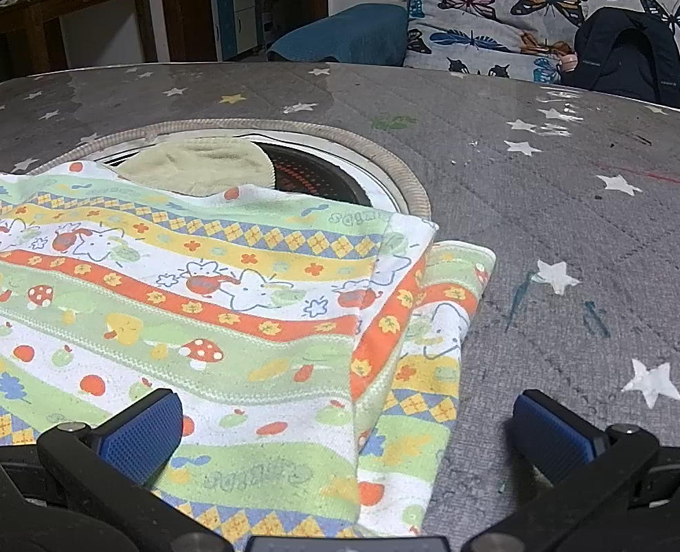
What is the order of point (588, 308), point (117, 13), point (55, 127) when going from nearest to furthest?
point (588, 308) → point (55, 127) → point (117, 13)

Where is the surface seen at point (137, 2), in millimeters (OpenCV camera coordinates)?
(-973, -1299, 2016)

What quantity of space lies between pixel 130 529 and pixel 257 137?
12.55 inches

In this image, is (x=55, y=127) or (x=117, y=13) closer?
(x=55, y=127)

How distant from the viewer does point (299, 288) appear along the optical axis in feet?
0.628

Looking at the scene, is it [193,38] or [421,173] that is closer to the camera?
[421,173]

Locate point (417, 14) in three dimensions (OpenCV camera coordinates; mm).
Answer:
(258, -878, 1524)

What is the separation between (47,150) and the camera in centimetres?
36.5

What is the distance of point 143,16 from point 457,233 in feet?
7.924

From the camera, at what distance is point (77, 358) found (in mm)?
156

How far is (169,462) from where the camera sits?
0.418 feet

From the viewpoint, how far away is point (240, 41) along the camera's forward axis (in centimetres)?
291.6

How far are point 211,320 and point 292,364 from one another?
0.128 feet

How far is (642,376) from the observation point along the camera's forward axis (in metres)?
0.164

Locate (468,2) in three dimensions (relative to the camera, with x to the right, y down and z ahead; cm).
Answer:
(42.2, -90.7, 146.0)

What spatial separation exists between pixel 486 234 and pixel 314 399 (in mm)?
140

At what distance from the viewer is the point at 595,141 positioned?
1.106ft

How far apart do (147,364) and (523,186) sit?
226mm

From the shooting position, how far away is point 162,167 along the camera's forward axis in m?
0.315

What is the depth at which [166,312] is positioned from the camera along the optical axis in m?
0.179

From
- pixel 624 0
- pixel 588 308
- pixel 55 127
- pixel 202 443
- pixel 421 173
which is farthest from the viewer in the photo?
pixel 624 0

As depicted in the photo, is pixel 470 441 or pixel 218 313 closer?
pixel 470 441

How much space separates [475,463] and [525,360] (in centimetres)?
5.0
